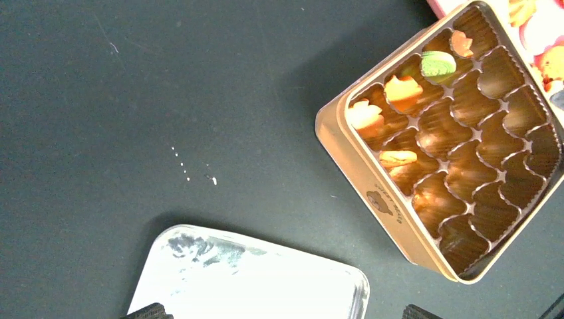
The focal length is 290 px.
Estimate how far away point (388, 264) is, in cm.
26.9
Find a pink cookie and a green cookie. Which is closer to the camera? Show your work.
Pink cookie: pixel (541, 32), depth ≈ 32.9 cm
Green cookie: pixel (437, 62), depth ≈ 23.9 cm
Depths: 23.9 < 32.9
Closer to the camera: green cookie
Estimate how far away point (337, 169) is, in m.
0.26
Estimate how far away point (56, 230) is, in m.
0.20
